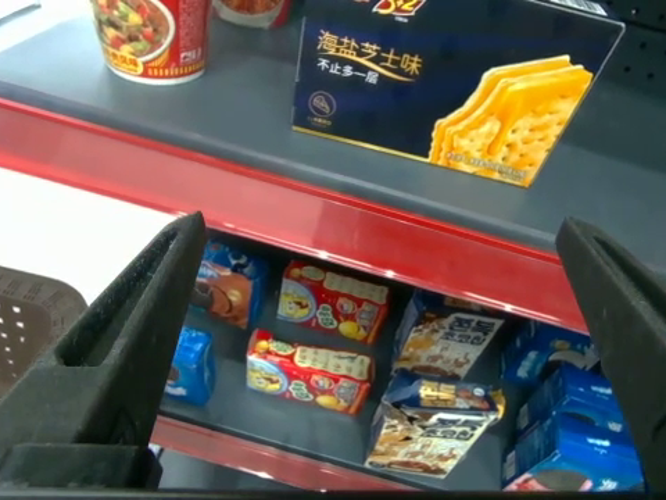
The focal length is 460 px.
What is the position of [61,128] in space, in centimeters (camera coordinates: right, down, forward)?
(-14.9, -6.7, 25.6)

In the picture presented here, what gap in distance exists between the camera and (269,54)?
34.0 cm

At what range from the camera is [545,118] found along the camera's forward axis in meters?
0.247

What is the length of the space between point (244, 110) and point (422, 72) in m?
0.110

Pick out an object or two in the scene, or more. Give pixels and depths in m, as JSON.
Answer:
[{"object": "blue cracker box", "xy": [457, 84], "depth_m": 0.240}]

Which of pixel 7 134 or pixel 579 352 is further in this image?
pixel 579 352

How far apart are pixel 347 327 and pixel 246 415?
0.170m

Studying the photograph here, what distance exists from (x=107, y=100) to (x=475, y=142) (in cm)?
21.0

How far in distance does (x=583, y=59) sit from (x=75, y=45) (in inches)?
11.84

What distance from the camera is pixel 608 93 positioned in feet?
1.393

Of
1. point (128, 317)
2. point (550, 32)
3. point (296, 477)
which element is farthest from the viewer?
point (296, 477)

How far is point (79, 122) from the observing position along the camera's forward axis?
0.255 m

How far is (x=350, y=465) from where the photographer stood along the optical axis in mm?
516

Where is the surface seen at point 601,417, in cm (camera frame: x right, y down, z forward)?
(28.2, 17.6, 47.2)

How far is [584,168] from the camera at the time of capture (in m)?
0.317

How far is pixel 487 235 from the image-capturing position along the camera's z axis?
0.816 feet

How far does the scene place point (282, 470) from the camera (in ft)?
1.699
